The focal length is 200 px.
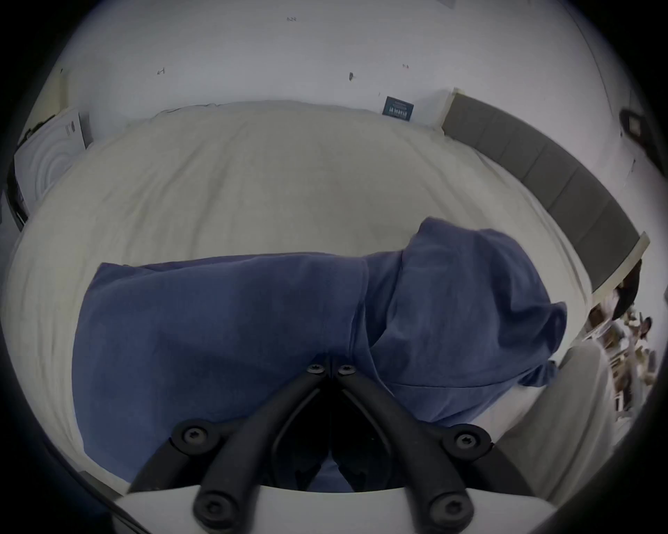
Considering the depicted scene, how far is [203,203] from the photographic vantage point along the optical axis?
0.17 metres

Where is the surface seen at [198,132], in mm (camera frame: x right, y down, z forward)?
(-285, -284, 286)

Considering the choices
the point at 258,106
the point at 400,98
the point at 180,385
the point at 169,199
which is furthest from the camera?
the point at 400,98

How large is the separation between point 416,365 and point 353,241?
115mm

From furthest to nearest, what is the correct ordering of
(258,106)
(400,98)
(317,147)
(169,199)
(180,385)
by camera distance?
(400,98) > (258,106) > (317,147) > (169,199) > (180,385)

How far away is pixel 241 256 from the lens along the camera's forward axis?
140 millimetres

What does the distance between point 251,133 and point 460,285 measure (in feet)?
1.32

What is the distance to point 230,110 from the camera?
0.45 meters

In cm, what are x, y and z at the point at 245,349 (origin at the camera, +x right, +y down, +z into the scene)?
(-4.9, 4.5, 9.6)

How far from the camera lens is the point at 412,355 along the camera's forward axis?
0.373ft

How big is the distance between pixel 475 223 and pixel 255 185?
0.32 metres

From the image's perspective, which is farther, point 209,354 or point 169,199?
point 169,199

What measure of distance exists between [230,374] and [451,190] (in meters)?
0.40

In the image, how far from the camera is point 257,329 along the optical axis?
0.10 m

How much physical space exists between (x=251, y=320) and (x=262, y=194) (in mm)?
141

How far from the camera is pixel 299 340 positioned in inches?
4.15

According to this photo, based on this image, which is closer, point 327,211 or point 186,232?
point 186,232

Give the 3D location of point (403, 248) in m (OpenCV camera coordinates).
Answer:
(0.068, -0.020, 0.187)

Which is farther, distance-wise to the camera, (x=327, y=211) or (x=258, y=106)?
(x=258, y=106)

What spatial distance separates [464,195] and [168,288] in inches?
17.26

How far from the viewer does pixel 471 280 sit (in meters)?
0.14

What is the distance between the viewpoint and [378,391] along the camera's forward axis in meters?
0.07

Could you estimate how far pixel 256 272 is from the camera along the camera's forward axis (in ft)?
0.37
